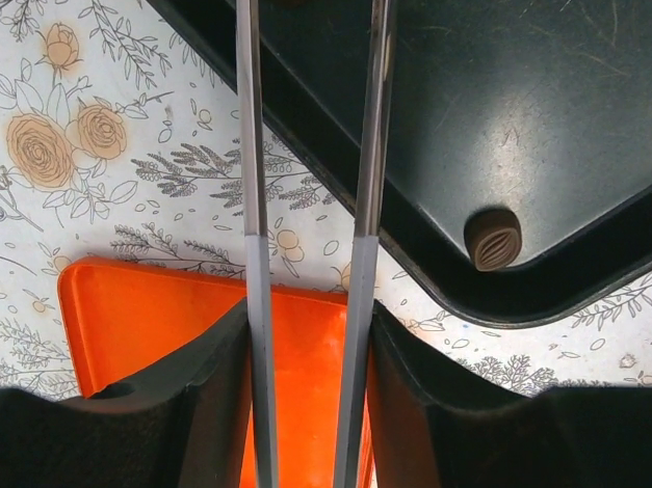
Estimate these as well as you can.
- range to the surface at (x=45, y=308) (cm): 27.2
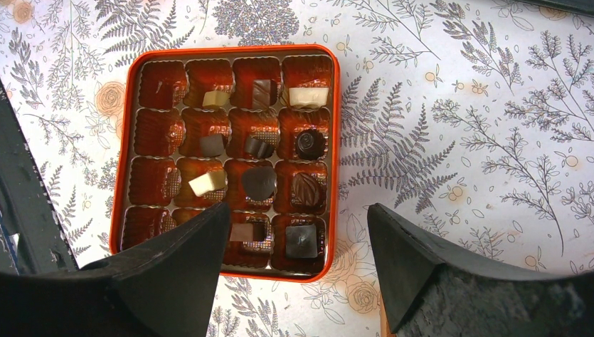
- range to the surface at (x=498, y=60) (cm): 27.4
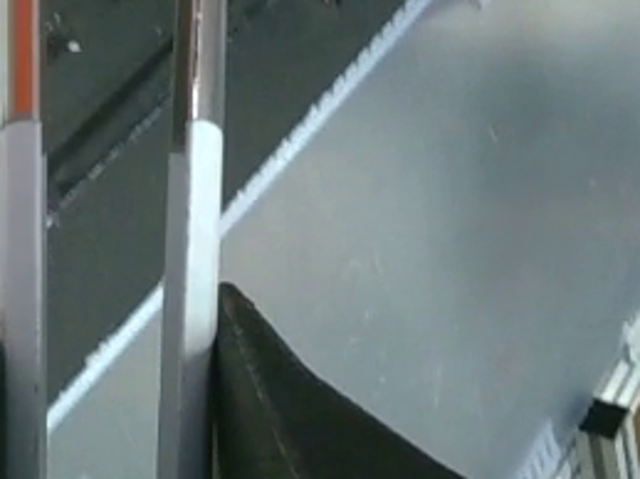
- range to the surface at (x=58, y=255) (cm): 35.1
